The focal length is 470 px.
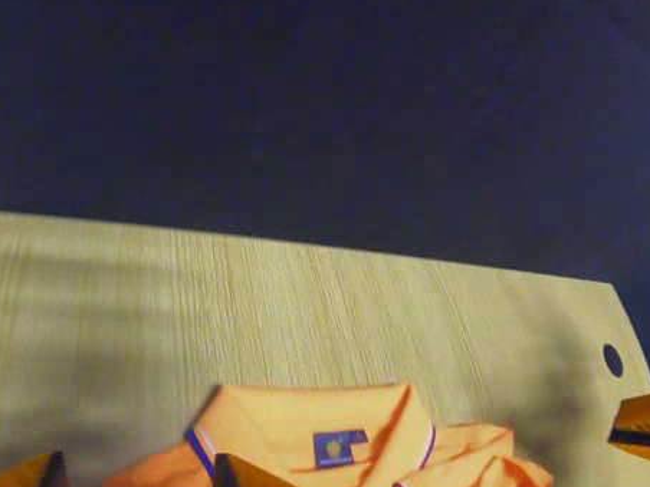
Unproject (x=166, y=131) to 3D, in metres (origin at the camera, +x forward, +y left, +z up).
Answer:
(0.275, 0.098, 0.083)

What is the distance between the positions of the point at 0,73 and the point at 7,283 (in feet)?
0.547

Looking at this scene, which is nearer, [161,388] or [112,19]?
[112,19]

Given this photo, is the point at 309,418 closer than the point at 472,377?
Yes

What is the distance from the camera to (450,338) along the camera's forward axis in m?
0.430

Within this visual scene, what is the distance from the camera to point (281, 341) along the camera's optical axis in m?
0.337

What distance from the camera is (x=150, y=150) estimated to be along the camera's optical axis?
0.936ft

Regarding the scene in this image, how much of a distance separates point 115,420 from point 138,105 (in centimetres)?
22.2

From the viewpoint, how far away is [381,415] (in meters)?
0.322

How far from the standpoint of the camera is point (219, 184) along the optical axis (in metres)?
0.332

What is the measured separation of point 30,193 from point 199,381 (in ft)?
0.660

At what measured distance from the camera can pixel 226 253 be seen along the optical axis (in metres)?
0.372

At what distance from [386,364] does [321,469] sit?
0.120 m

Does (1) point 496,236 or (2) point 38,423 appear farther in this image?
(1) point 496,236

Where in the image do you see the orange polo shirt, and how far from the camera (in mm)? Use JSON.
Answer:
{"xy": [342, 460], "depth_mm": 286}

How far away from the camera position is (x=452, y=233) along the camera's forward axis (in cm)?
46.7

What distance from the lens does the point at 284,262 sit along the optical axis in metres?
0.395

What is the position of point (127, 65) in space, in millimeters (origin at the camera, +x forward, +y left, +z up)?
(223, 102, 117)
